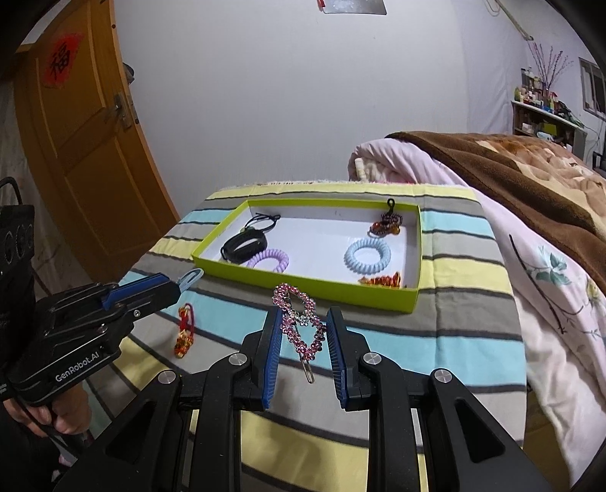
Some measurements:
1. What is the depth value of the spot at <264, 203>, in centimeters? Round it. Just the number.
38
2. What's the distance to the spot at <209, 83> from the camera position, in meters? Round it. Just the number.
0.95
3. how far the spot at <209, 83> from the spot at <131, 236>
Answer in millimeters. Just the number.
933
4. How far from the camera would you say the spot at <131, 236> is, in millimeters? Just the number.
1062
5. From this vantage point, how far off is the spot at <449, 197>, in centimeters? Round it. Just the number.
33
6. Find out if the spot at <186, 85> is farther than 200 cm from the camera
Nope
